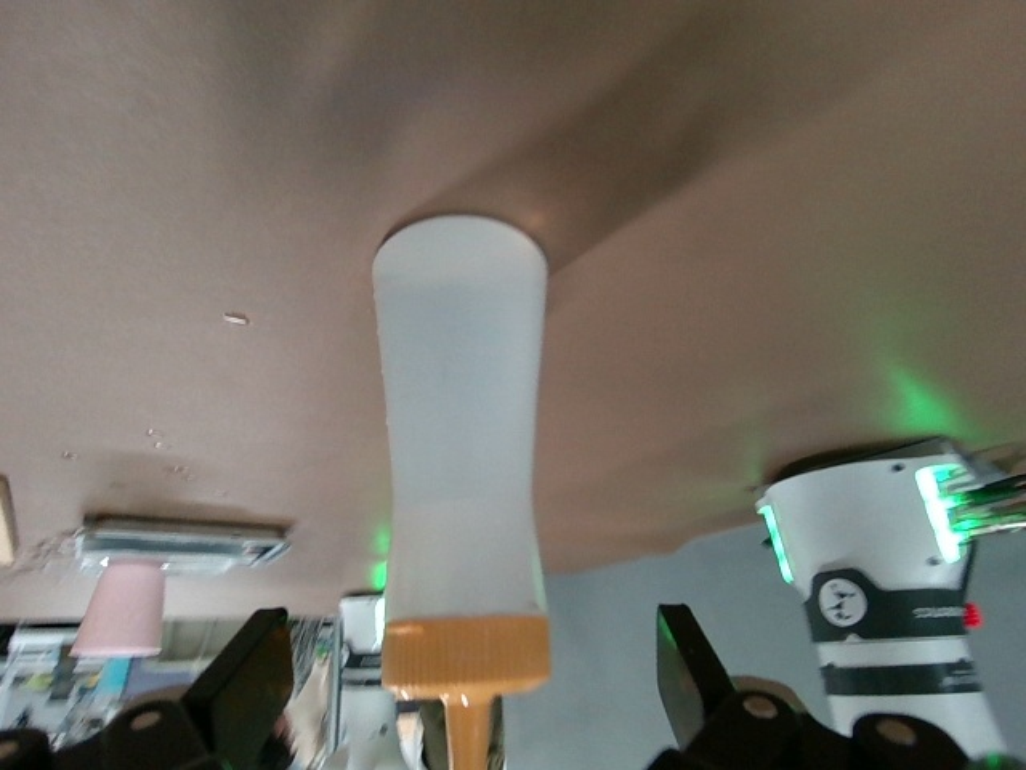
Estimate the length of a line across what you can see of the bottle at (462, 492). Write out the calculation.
Actual size ≈ 4.9 cm
Edge pixels: (393, 493), (533, 491)
Size in pixels = √((533 - 393)² + (493 - 491)²) = 140 px
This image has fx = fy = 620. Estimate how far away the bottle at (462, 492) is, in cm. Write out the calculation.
Distance from the camera = focal length · actual size / size in pixels = 620 · 4.9 / 140 = 21.7 cm
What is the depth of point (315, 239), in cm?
23.9
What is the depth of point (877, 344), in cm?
34.7
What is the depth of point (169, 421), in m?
0.401
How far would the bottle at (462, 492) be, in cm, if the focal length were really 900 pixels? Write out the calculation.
Distance from the camera = focal length · actual size / size in pixels = 900 · 4.9 / 140 = 31.5 cm
